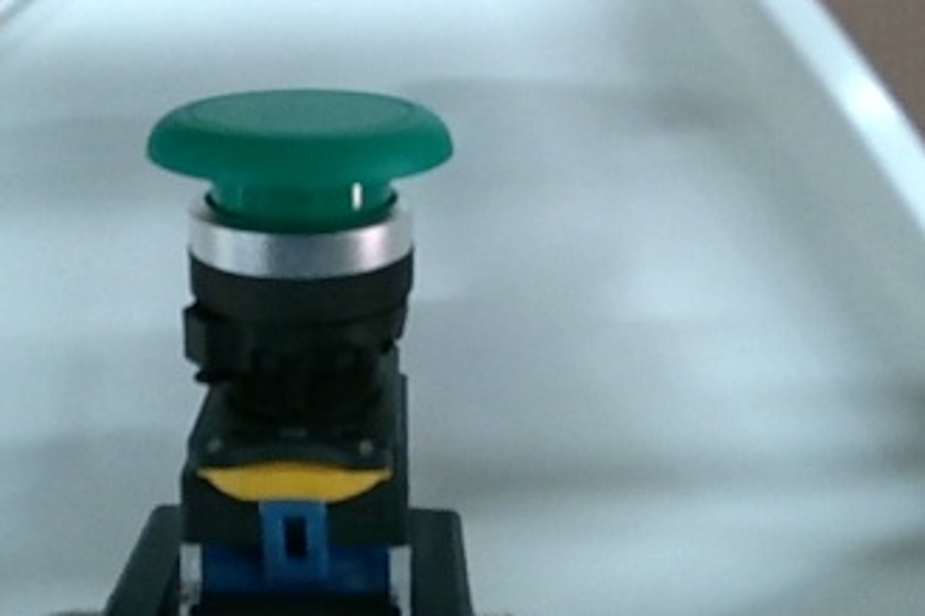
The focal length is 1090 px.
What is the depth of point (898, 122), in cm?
24.0
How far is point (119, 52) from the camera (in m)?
0.240
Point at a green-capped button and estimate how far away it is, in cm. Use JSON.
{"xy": [299, 161], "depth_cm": 12.8}
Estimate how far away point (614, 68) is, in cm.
23.7
